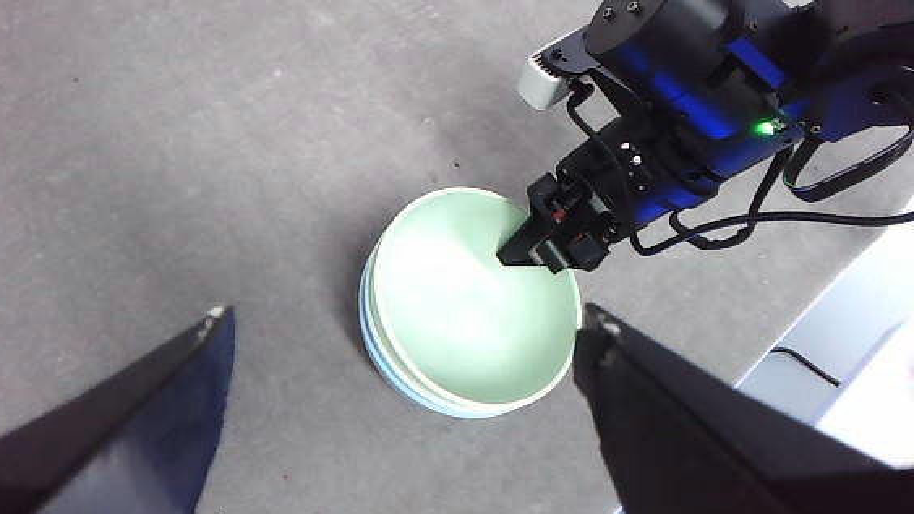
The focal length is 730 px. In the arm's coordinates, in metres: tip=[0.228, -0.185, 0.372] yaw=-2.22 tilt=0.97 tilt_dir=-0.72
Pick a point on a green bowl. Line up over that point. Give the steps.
Green bowl: at (483, 328)
Going straight down, the gripper lands: below the picture
Offset right in the picture ≈ 0.082 m
Offset up in the picture ≈ 0.141 m
Picture right, in the arm's axes = (cos(yaw), sin(yaw)) = (cos(-2.22), sin(-2.22)) = (-0.605, -0.797)
Picture up, in the arm's axes = (-sin(yaw), cos(yaw)) = (0.797, -0.605)
Move = offset right × picture right + offset up × picture up = 0.082 × (-0.605, -0.797) + 0.141 × (0.797, -0.605) = (0.063, -0.151) m
Goal = tip + move = (0.228, -0.185) + (0.063, -0.151) = (0.291, -0.336) m
Distance to move = √(0.063² + (-0.151)²) = 0.164 m
Already lined up (within 0.02 m)? 0.164 ≥ 0.02, so no
